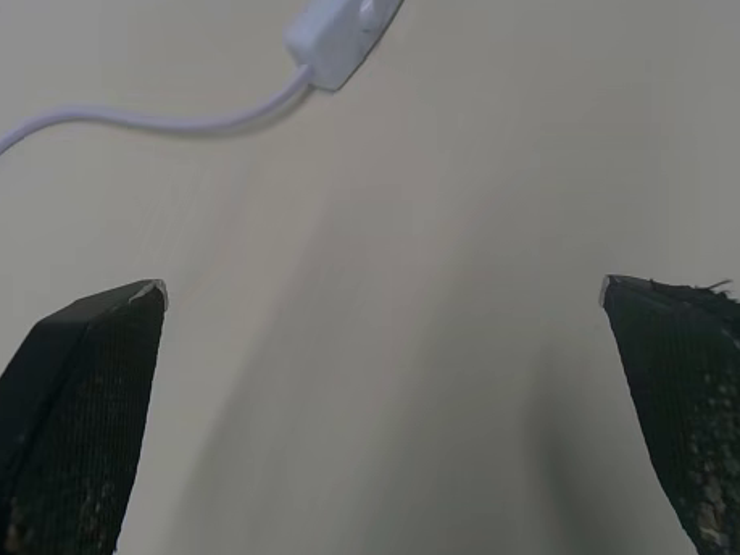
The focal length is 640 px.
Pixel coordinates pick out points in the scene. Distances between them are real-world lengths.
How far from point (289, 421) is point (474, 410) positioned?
0.158 ft

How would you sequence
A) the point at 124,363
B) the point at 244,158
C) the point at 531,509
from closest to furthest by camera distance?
the point at 124,363
the point at 531,509
the point at 244,158

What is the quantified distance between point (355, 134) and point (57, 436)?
6.14 inches

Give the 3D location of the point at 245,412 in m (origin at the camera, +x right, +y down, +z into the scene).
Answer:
(-0.034, 0.036, 0.173)

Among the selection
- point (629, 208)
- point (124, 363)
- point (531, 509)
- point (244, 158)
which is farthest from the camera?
point (244, 158)

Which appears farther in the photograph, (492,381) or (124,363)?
(492,381)

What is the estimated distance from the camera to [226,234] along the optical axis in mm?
199

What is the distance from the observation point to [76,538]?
0.068 metres

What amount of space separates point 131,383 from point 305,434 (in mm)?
86

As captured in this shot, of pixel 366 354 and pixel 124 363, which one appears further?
pixel 366 354

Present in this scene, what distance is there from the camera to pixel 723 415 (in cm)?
7.5

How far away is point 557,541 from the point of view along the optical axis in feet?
0.454

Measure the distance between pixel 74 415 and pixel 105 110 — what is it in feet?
0.639

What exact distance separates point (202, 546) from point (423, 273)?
9.0 centimetres

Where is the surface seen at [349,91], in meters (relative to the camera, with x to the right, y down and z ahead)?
(-0.007, -0.063, 0.213)

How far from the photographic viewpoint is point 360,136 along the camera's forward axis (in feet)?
0.668

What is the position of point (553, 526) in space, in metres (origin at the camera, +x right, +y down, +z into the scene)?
(0.039, 0.053, 0.140)

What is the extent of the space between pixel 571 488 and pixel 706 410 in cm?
7.1

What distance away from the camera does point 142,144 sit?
0.732 feet

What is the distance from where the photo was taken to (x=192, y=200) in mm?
207

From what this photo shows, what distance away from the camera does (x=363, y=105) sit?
0.684ft

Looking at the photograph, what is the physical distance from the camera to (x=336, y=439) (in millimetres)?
164

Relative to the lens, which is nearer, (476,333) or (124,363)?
(124,363)
